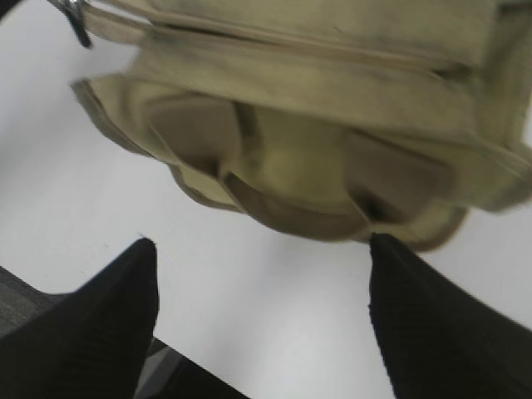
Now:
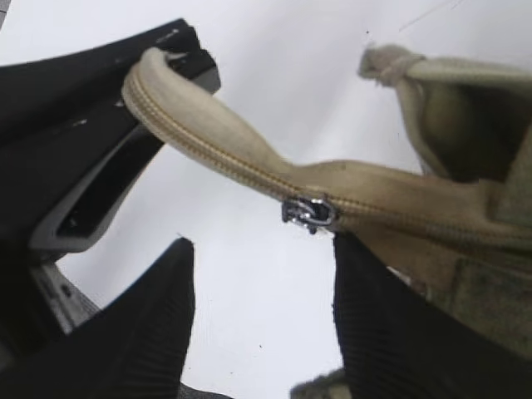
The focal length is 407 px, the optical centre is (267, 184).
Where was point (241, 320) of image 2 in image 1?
[98, 233]
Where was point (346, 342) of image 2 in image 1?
on the gripper
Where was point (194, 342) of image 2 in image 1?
[56, 257]
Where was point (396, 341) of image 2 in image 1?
on the gripper
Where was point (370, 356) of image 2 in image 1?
on the gripper
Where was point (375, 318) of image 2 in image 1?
on the gripper
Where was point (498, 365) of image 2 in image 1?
on the gripper
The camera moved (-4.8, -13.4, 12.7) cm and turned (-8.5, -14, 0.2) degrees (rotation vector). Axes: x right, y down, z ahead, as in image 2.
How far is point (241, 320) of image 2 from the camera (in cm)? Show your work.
Same point in image 1: (98, 233)
Lens distortion: small
With the camera's turn undone = (98, 233) rotated by (8.5, 14, -0.2) degrees = (207, 171)
Shift in y = 171 - 320 = -149 px
Pixels from centre = 171 - 184 = -13 px
Depth = (focal length * move down - pixels from centre * move ahead) / shift = (407 * (-13.4) - (-13) * 12.7) / (-149) = (-5453.8 - (-165.1)) / (-149) = -5288.7 / (-149) = 35.5 cm
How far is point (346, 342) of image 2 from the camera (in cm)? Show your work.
Same point in image 1: it moves with the camera, so can't triangulate
Depth: about 10.4 cm
